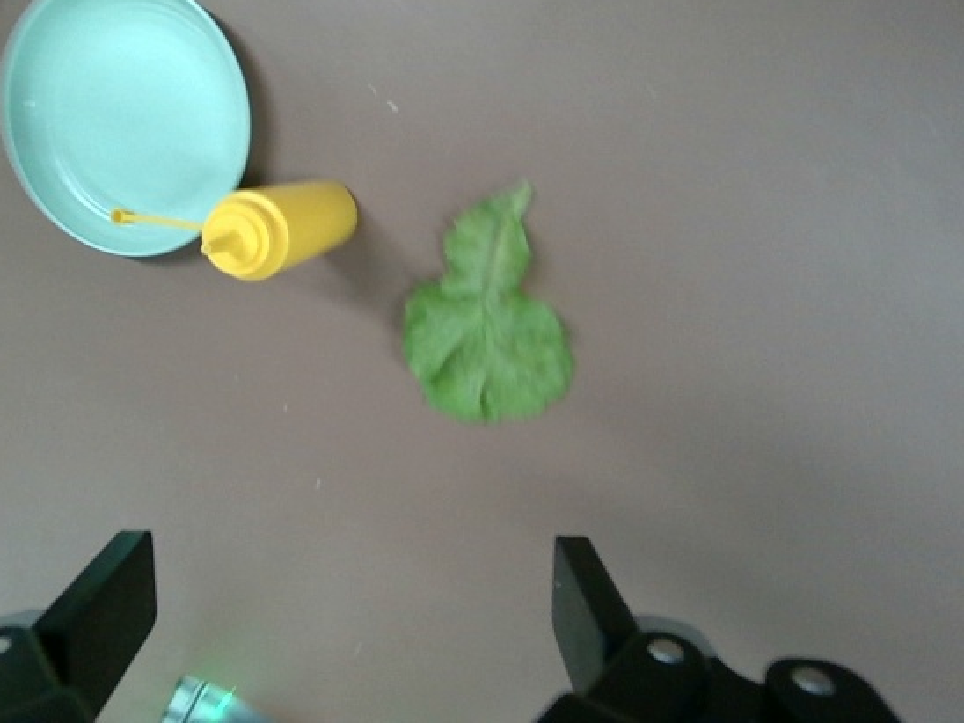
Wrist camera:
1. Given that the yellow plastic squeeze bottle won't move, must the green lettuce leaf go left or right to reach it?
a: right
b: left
b: left
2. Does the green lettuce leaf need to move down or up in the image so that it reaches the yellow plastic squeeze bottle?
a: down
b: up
b: up
